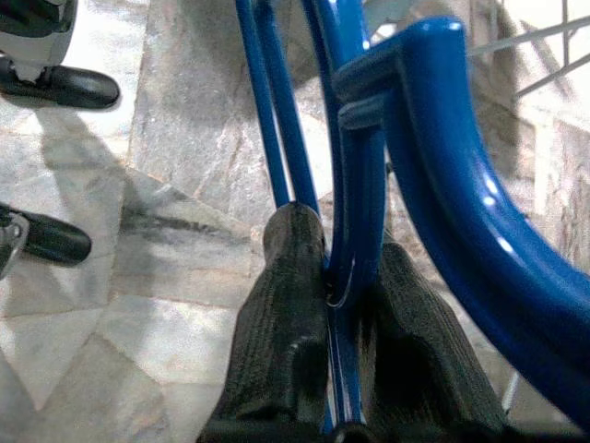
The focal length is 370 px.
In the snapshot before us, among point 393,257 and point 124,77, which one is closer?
point 393,257

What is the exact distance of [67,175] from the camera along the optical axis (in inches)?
25.39

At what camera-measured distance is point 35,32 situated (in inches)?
14.61

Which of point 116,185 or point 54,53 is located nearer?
point 54,53

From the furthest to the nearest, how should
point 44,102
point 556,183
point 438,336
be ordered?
point 556,183, point 44,102, point 438,336

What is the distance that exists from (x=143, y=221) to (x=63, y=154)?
0.568 feet

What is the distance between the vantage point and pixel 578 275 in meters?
0.060

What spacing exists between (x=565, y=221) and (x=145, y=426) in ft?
4.391

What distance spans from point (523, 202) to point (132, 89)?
3.671 feet

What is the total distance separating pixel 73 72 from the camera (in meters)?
0.625

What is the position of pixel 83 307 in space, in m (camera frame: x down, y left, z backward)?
(0.156, 0.366, -0.646)

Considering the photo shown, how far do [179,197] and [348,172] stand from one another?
69.7 centimetres

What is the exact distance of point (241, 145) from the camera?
0.782 m

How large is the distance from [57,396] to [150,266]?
25.6 centimetres

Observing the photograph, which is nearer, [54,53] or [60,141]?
[54,53]

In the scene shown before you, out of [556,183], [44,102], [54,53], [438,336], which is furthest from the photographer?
[556,183]

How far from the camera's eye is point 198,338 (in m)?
0.719

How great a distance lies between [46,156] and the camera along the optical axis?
0.634m

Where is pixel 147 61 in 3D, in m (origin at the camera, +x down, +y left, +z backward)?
(-0.298, 0.282, -0.713)

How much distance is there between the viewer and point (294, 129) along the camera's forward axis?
4.64 inches

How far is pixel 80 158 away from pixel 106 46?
214 mm

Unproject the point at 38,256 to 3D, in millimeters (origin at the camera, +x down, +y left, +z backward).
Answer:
(64, 423, -615)

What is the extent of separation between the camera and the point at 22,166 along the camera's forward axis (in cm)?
62.0
